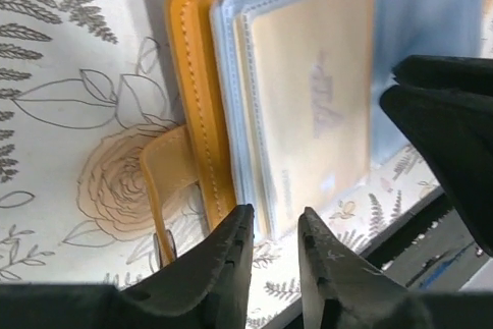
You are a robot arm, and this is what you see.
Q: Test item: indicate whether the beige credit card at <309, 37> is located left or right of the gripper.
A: Right.
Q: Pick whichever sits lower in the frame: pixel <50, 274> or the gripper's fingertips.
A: Pixel <50, 274>.
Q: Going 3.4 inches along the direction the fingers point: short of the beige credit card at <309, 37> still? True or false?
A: False.
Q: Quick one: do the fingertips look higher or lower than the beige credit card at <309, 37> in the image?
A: Lower.
